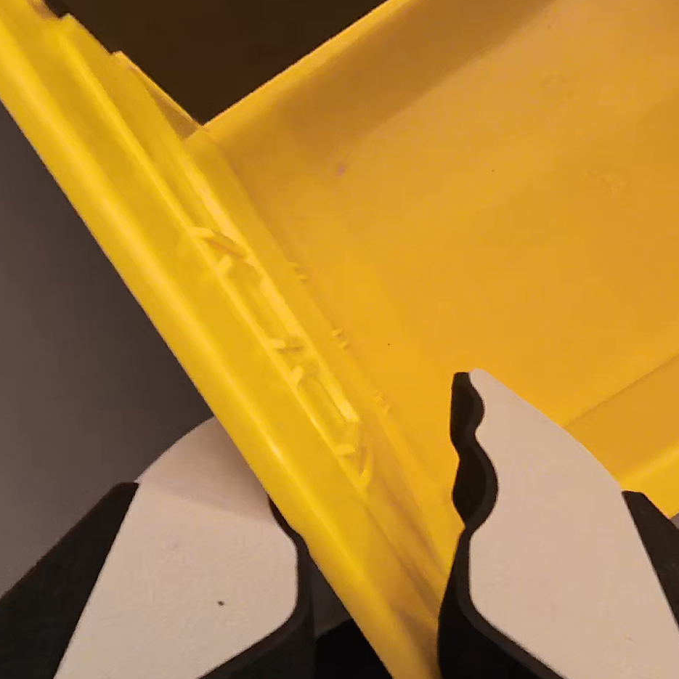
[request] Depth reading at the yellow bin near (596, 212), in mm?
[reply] 176 mm
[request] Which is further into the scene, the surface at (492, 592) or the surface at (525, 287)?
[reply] the surface at (525, 287)
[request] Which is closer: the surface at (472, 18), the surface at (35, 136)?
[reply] the surface at (35, 136)
